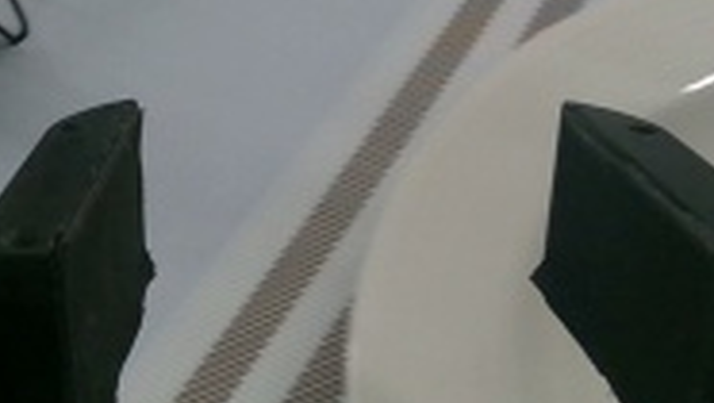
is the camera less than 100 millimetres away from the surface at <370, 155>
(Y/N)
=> N.
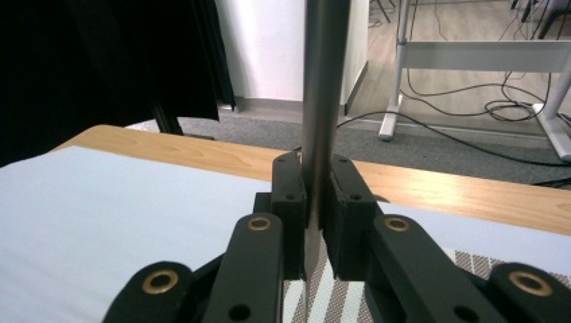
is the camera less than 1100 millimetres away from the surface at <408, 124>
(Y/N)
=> N.
